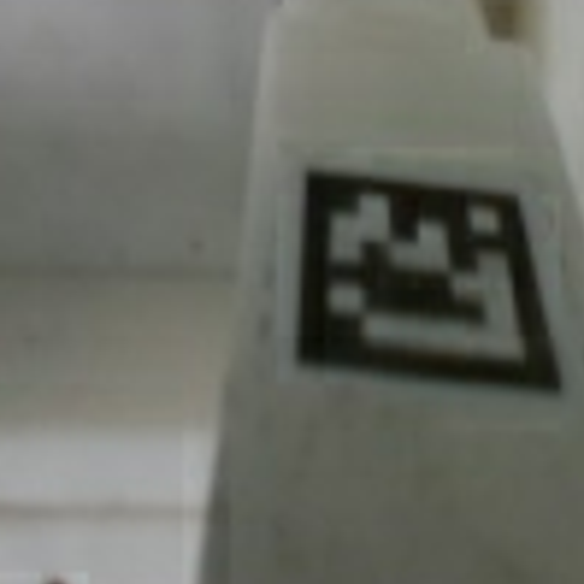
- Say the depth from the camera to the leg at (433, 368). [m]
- Roughly 0.074 m
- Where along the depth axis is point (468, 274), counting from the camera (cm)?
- Roughly 8.2 cm
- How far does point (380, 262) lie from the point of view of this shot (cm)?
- Roughly 8.2 cm
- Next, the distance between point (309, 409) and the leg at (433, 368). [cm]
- Roughly 1.1 cm
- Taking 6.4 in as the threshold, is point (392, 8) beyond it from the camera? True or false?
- False
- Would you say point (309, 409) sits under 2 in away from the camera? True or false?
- False
